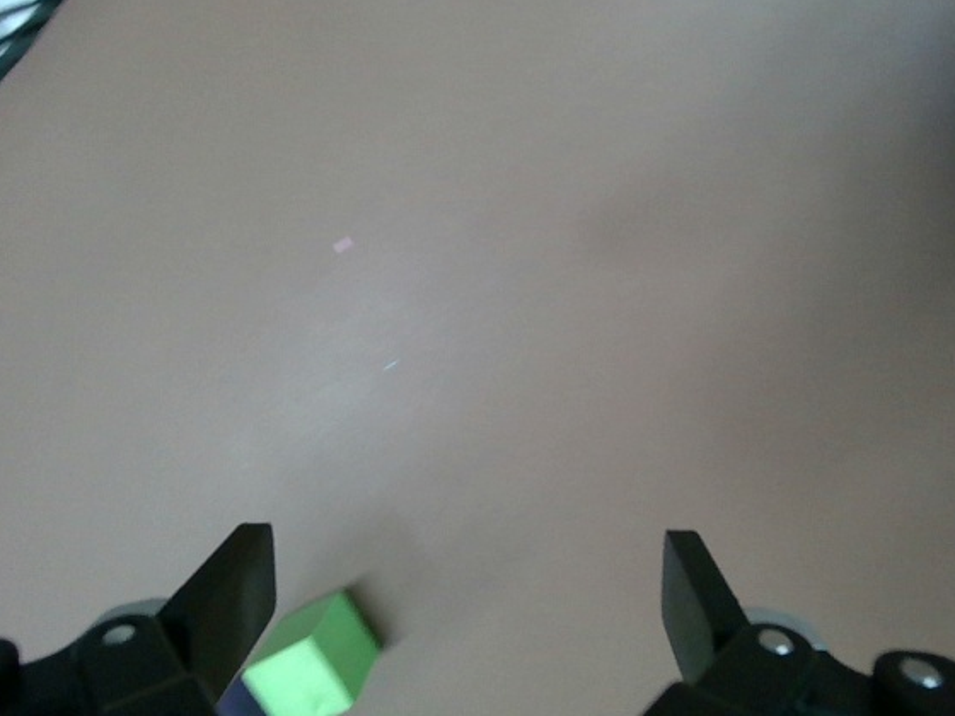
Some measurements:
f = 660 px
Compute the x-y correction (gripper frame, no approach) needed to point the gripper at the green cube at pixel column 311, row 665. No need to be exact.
left: 0.13 meters; down: 0.21 meters
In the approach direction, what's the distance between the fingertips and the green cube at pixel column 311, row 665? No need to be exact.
~0.28 meters
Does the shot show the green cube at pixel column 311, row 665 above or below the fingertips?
below
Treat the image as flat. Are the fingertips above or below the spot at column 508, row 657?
above
